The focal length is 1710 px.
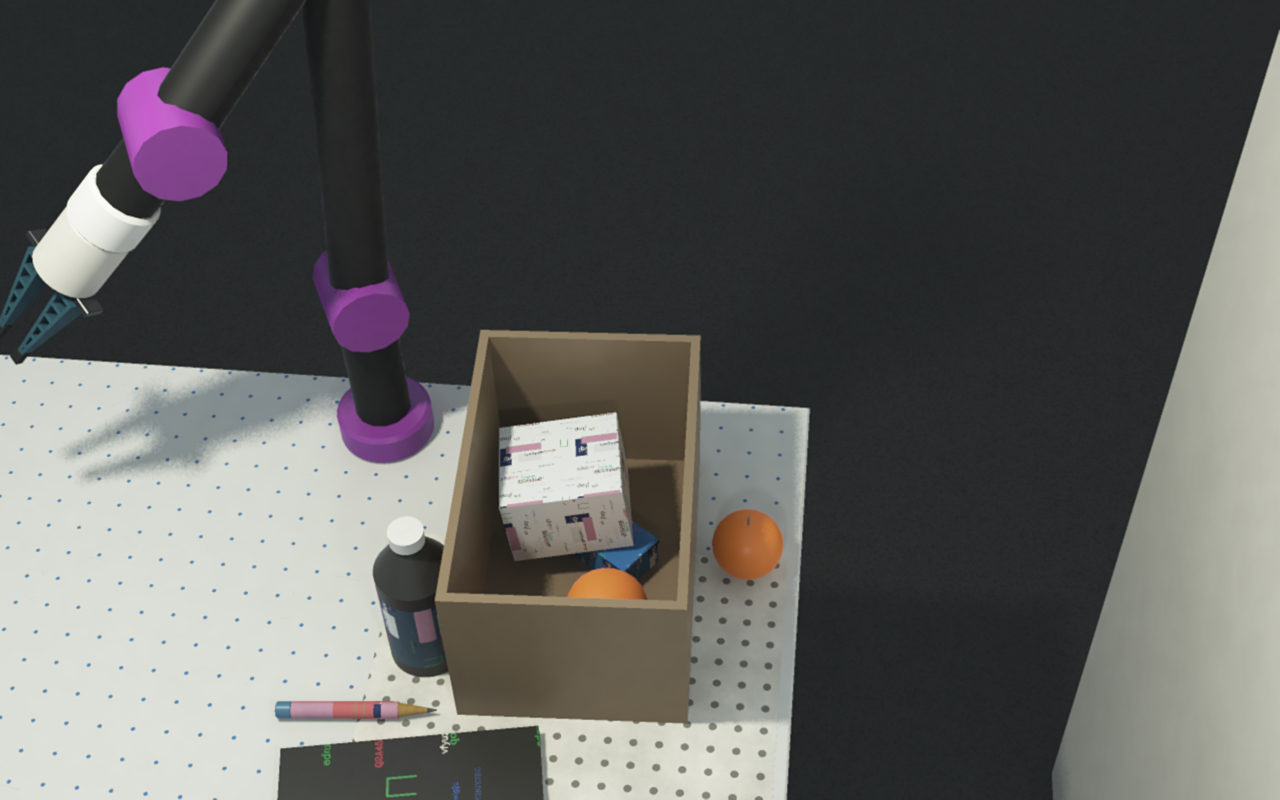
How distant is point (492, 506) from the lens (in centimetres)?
160.2

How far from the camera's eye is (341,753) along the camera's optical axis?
56.80 inches

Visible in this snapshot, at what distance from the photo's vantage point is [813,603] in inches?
93.65

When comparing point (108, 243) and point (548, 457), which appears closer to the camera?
point (108, 243)

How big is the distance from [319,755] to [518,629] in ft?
0.71

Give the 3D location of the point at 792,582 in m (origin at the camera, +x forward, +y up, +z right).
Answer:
(1.565, -0.167, 0.140)

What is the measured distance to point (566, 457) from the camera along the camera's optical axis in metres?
1.53

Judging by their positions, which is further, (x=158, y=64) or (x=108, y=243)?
(x=158, y=64)

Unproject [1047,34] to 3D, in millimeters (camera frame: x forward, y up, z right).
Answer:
(3239, 694, 773)

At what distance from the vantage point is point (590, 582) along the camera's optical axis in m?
1.47

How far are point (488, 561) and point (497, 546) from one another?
1.9cm

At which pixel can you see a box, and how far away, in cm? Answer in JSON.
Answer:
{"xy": [564, 487], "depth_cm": 150.2}

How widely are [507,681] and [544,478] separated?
0.19 meters

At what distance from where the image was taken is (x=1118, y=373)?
265.4 centimetres

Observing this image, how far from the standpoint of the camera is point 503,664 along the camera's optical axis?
141.6 cm

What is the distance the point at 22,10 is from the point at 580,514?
2.37 meters

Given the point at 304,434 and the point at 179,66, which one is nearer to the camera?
the point at 179,66

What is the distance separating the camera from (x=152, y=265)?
287.2 centimetres
